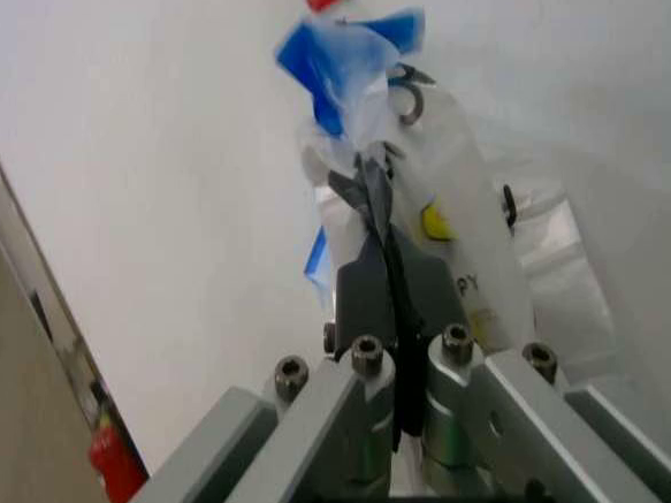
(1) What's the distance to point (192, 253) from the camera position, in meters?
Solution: Roughly 0.626 m from the viewpoint.
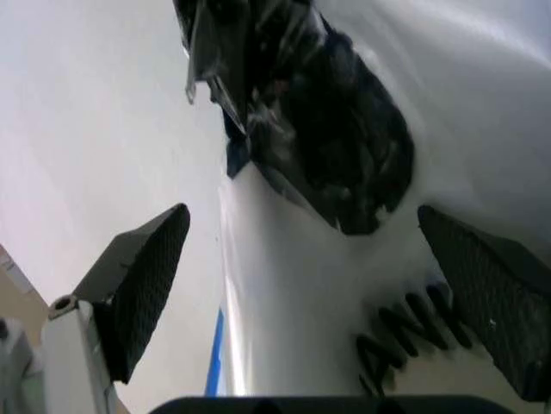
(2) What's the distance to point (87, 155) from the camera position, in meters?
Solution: Roughly 0.309 m from the viewpoint.
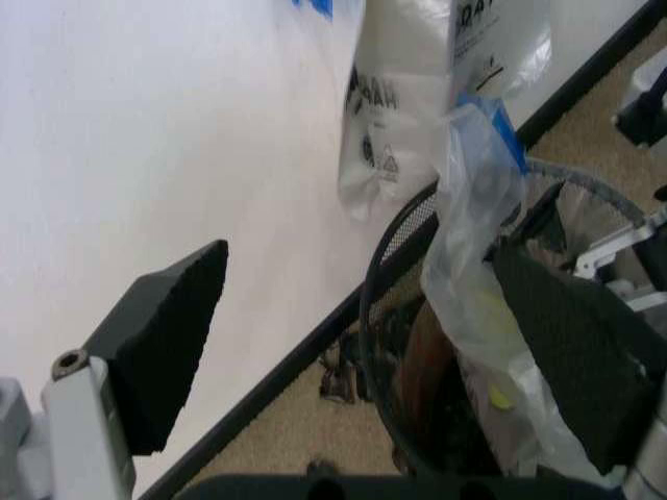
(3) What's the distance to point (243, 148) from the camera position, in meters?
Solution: Roughly 0.387 m from the viewpoint.
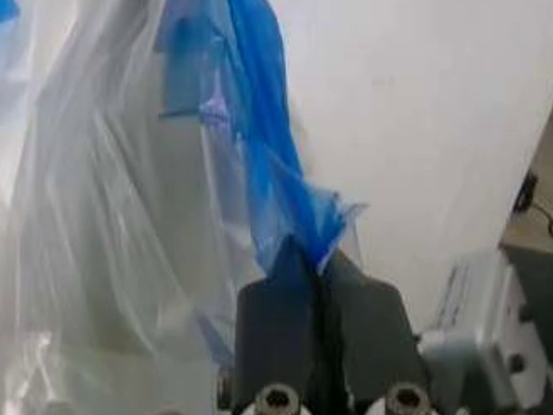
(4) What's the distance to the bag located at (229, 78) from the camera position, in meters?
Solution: Roughly 0.150 m from the viewpoint.
